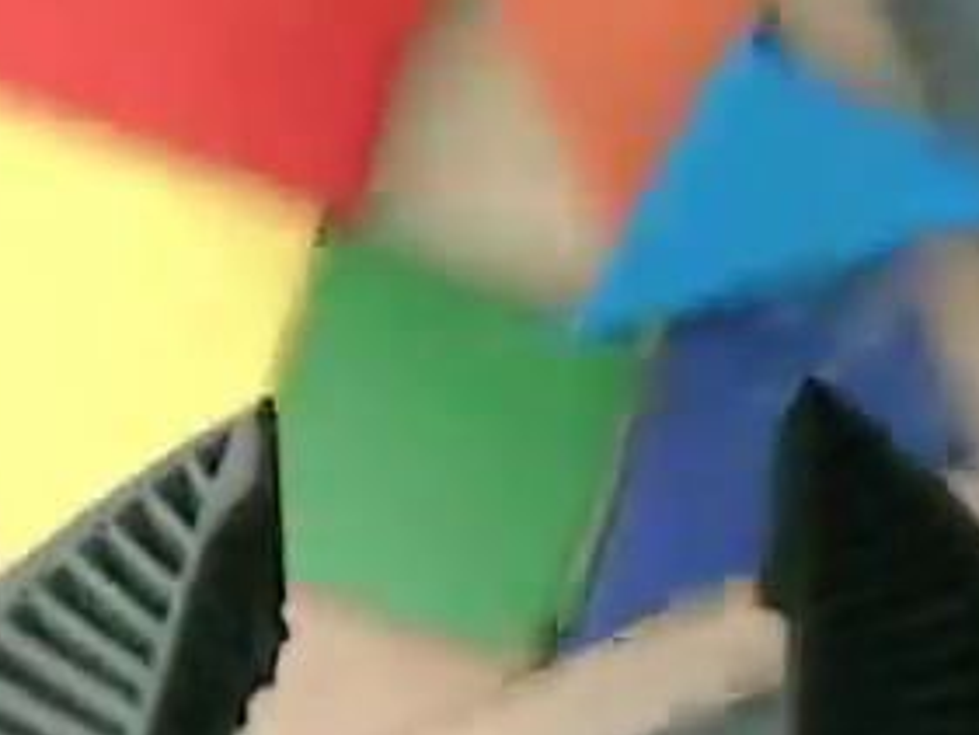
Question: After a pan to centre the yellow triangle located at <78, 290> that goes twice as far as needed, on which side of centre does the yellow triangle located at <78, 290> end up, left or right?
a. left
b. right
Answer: b. right

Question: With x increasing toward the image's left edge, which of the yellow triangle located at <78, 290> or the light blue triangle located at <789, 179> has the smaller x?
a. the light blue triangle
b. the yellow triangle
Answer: a. the light blue triangle

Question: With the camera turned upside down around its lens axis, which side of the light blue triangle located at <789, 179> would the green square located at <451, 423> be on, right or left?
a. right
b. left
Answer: a. right

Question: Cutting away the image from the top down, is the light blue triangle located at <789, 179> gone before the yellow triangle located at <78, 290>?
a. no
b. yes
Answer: b. yes

